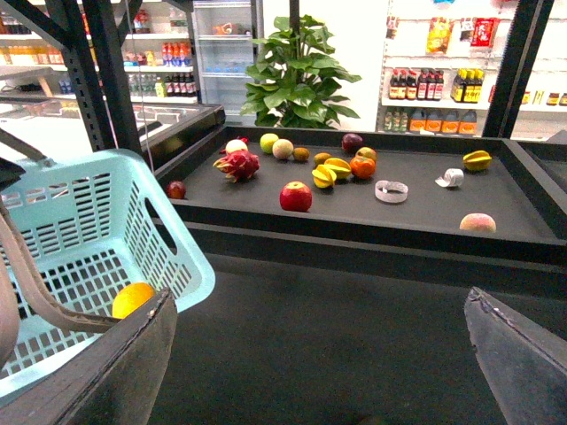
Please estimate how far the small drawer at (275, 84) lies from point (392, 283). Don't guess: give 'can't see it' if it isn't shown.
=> can't see it
Where in the image can you see the basket? Don't guess: give 'can't see it' if it isn't shown.
=> (89, 230)
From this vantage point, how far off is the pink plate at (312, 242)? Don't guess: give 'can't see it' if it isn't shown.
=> can't see it
